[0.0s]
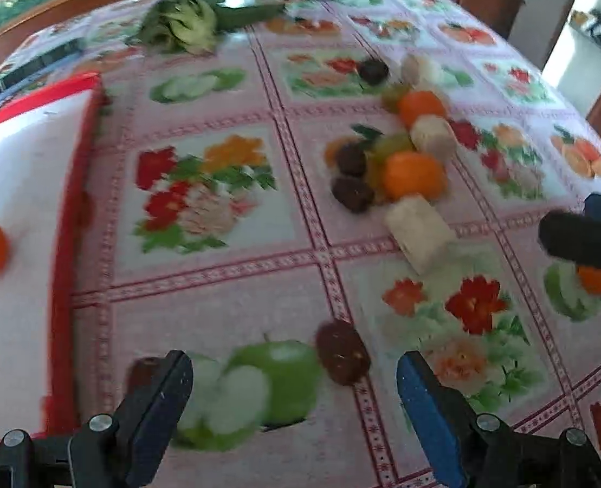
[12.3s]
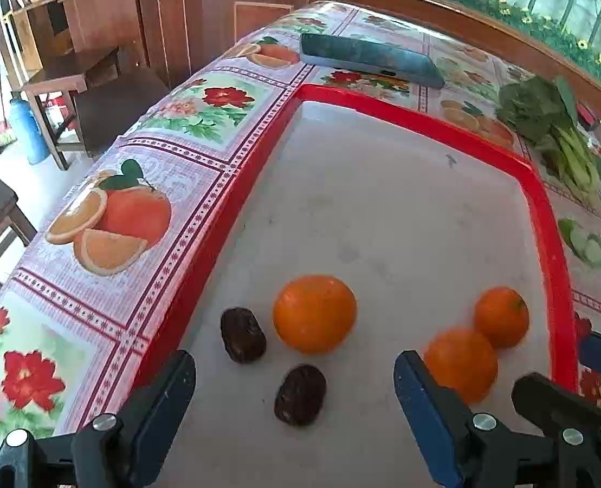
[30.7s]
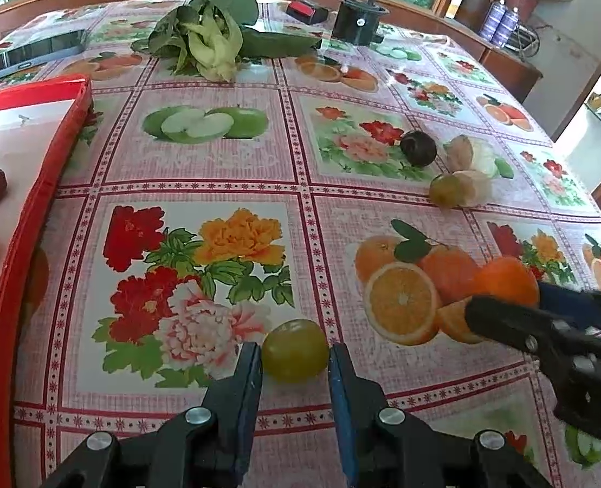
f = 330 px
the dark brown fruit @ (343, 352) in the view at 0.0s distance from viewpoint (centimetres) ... 14
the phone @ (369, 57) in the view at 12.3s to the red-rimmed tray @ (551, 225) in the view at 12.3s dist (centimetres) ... 26
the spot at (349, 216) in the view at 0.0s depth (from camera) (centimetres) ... 19
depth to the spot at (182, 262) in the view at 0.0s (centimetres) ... 17
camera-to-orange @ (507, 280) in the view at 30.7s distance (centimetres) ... 13
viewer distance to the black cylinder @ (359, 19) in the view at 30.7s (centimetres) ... 37
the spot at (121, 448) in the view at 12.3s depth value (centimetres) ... 6
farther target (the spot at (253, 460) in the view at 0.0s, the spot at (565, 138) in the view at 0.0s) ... spot at (565, 138) in the view at 0.0s
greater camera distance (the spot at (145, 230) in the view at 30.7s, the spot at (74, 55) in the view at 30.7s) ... spot at (74, 55) in the view at 30.7s
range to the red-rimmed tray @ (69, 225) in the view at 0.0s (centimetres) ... 15
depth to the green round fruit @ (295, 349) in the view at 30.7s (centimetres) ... 11
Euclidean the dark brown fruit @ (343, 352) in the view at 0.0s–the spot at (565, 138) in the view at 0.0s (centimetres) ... 34
